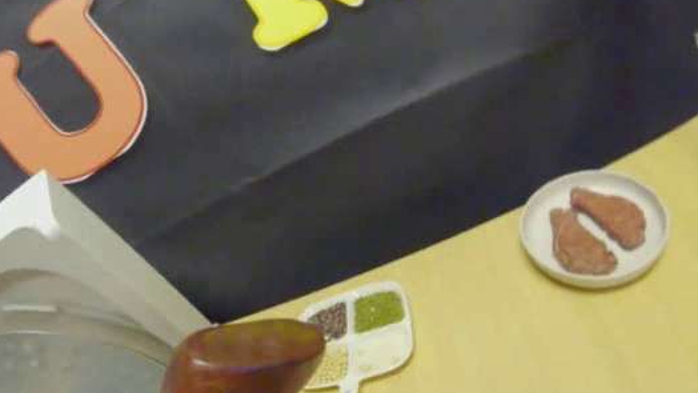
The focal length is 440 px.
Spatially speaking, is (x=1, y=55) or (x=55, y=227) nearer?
(x=55, y=227)

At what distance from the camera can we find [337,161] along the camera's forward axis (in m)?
0.63

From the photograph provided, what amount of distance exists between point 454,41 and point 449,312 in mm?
424

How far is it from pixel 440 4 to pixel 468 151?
0.828 feet

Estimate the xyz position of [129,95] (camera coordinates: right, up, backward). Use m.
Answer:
(-0.301, 0.177, -0.548)

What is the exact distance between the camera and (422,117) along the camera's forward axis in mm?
629

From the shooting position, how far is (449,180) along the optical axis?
0.67 metres

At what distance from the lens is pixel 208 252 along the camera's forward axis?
0.64 metres

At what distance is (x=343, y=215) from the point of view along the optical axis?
660 millimetres

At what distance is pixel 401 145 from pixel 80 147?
480mm

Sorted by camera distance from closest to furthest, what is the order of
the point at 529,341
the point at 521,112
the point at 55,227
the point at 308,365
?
1. the point at 308,365
2. the point at 55,227
3. the point at 529,341
4. the point at 521,112

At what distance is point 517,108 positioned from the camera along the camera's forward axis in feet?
2.09

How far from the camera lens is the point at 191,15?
0.54m

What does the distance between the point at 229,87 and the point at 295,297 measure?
15.39 inches

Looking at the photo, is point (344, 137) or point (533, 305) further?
point (344, 137)

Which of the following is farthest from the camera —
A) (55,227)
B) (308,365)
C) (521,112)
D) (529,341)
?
(521,112)

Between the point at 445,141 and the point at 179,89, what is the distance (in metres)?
0.40

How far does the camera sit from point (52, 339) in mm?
135

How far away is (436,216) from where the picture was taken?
68.2cm

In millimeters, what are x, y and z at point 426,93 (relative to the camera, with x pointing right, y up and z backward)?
(125, 170, -618)

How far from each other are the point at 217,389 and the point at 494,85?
65.1 cm

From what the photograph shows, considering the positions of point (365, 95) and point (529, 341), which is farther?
point (365, 95)

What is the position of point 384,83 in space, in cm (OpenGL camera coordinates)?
(6.1, 18.4, -60.8)
